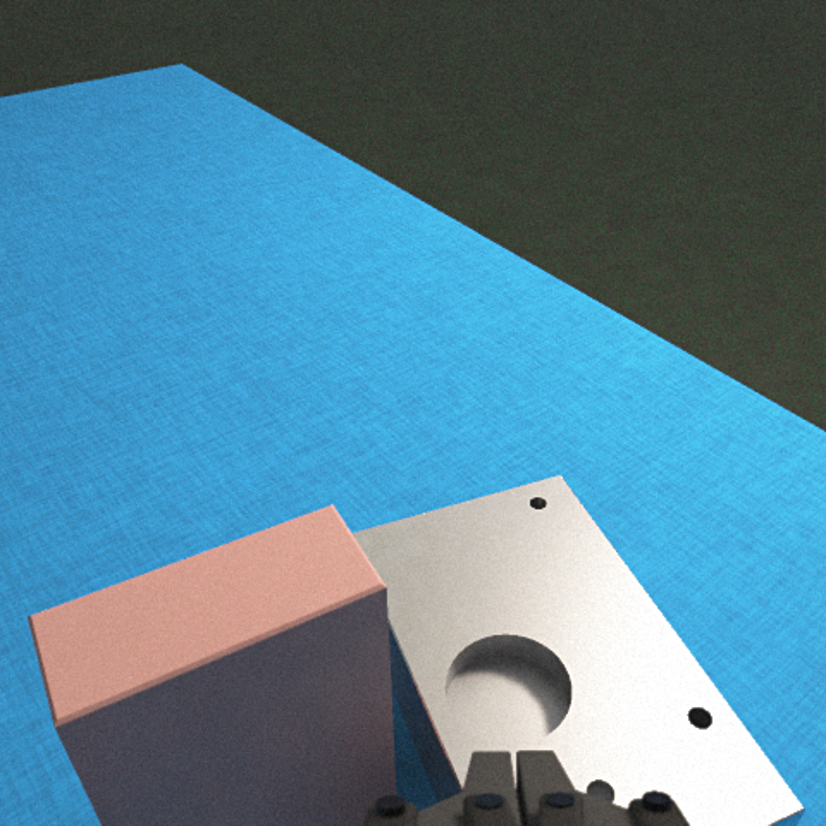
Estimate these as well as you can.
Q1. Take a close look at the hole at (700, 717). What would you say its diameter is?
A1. 0.7 cm

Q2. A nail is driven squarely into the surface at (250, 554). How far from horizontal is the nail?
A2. 90 degrees

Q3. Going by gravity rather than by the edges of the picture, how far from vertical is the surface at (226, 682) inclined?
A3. 0 degrees

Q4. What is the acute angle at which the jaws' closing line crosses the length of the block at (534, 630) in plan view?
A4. 68 degrees

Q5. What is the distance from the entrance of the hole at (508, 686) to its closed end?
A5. 1.0 cm

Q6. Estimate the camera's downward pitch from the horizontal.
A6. 39 degrees

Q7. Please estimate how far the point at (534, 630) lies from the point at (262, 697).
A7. 9.3 cm

